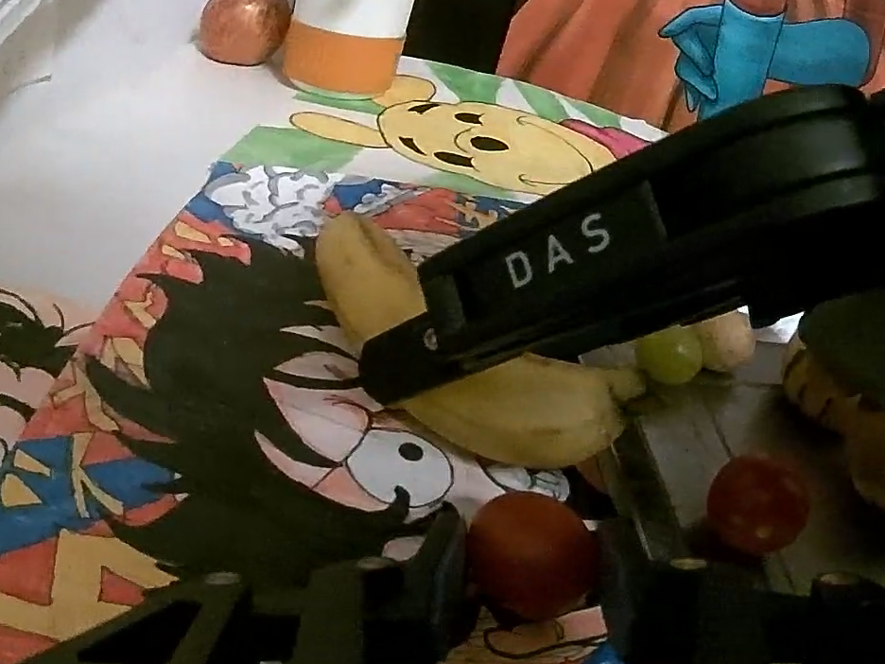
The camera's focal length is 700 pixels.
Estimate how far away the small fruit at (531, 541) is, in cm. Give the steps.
True size ≈ 3.0 cm
Opposite edges: (525, 492), (541, 624)
Size in the image = √((541 - 525)² + (624 - 492)²) = 133 px
Depth = focal length × true size / size in the image = 700 × 3.0 / 133 = 15.8 cm
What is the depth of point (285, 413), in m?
0.19
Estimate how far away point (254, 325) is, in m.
0.22
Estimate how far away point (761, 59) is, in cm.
70.8
